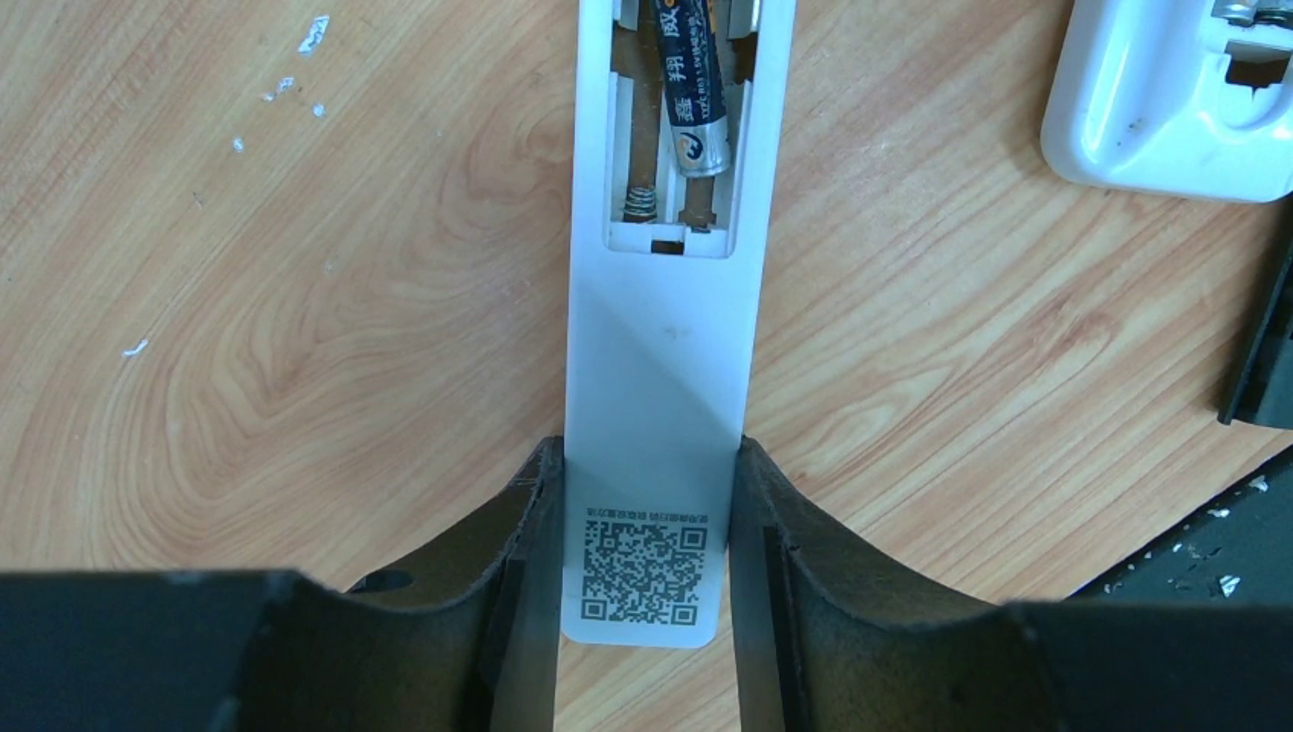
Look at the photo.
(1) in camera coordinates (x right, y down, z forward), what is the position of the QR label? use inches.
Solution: [-0.1, 1.5, 5.4]
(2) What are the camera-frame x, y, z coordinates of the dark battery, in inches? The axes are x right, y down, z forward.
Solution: [0.2, -2.0, 4.1]
